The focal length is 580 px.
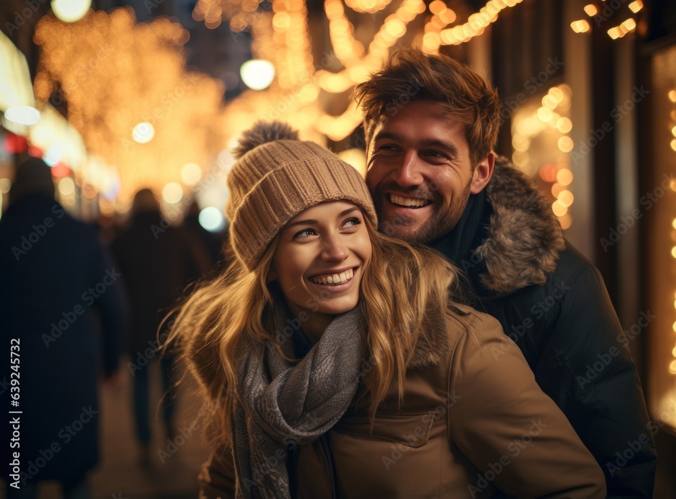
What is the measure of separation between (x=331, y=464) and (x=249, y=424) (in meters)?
0.34

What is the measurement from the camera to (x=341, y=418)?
1.94m

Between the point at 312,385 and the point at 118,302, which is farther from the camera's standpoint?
the point at 118,302

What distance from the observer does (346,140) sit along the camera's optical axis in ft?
37.4

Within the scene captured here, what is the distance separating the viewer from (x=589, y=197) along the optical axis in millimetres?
4035

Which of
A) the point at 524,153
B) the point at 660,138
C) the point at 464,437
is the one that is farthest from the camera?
the point at 524,153

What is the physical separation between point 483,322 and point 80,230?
2.97 meters

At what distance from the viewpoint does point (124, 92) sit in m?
13.3

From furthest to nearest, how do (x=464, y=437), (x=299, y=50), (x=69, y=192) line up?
(x=69, y=192) → (x=299, y=50) → (x=464, y=437)

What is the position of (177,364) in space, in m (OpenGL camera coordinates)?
(-0.85, -0.60, -3.05)

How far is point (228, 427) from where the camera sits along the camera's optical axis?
2244 millimetres

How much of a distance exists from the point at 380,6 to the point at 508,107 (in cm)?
205

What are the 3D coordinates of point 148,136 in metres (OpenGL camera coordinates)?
(-5.27, 3.13, -16.08)

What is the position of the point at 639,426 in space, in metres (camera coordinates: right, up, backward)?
(1.05, -0.61, -2.00)

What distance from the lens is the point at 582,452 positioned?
5.77 feet

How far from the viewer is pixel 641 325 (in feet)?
12.2

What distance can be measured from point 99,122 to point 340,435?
13448 mm

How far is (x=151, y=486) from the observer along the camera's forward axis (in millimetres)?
4828

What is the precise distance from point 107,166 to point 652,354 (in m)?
19.3

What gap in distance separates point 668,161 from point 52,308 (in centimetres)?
392

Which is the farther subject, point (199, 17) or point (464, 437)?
point (199, 17)

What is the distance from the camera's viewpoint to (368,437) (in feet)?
6.13

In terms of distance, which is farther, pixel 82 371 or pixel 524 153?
pixel 524 153
